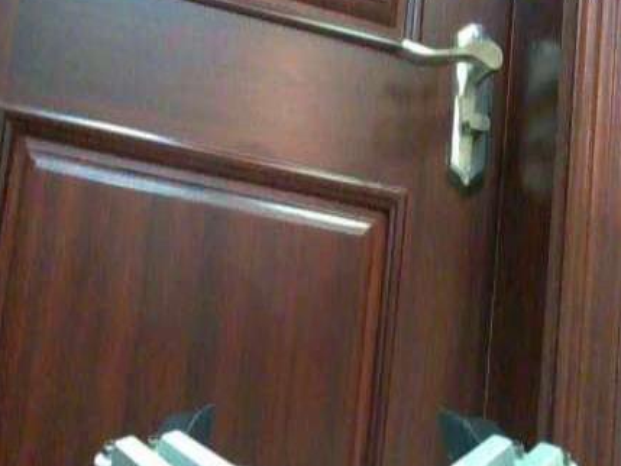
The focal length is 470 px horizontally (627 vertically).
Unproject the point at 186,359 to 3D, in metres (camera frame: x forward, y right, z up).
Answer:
(0.488, -0.131, -0.100)

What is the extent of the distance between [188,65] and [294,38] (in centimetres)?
12.0

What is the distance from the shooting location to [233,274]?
0.503 meters

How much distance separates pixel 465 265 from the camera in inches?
21.29

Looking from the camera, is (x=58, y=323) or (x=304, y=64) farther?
(x=304, y=64)

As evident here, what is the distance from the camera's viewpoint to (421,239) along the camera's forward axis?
21.12 inches

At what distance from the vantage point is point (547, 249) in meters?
0.457

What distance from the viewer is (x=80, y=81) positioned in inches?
19.48

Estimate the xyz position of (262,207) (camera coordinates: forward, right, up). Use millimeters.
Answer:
(514, -52, 20)

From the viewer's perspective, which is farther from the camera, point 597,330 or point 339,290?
point 339,290

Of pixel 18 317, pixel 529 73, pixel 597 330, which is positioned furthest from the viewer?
pixel 529 73

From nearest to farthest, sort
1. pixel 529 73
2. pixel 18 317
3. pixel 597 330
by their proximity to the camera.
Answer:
pixel 597 330 → pixel 18 317 → pixel 529 73

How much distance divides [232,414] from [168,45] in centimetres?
30.6

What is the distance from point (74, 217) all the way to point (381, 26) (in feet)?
1.229

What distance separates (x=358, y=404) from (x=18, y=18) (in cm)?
47.5

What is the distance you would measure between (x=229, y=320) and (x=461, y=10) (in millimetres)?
384

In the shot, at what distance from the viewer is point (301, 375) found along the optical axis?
19.89 inches

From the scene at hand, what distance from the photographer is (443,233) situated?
0.541 m

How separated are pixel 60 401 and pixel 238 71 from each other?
1.050 ft

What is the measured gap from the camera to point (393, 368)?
0.519m

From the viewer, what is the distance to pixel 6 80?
48.3cm

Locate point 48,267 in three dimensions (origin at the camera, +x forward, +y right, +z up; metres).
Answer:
(0.475, -0.269, -0.026)

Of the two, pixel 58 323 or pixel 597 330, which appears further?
pixel 58 323
